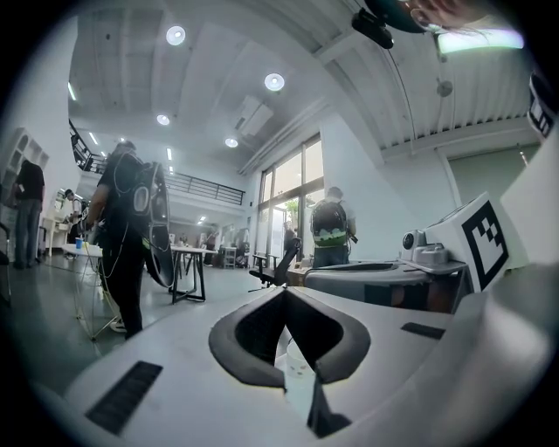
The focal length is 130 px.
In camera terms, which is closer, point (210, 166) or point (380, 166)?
point (380, 166)

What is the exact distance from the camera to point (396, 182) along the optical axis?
1.711m

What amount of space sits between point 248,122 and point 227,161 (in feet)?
8.352

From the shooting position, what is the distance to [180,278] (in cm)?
227.1

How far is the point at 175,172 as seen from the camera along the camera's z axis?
14.853ft

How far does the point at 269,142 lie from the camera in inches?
172.93

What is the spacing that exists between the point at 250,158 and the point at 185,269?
5.329m

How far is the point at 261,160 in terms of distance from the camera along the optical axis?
5439mm

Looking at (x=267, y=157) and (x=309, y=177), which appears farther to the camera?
(x=267, y=157)

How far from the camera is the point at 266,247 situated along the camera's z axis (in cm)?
474.0

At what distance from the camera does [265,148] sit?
4.737 m

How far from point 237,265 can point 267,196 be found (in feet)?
9.950

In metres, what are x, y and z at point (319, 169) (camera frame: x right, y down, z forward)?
(1.046, -1.488, 3.517)

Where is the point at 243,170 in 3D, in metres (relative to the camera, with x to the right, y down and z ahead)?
(-1.965, -2.607, 6.256)

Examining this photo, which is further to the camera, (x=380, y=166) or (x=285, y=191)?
(x=285, y=191)

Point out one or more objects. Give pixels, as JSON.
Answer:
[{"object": "pale cup", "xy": [298, 361]}]

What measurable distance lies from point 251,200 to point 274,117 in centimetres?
347.4

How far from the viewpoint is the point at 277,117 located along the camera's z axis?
12.279 feet
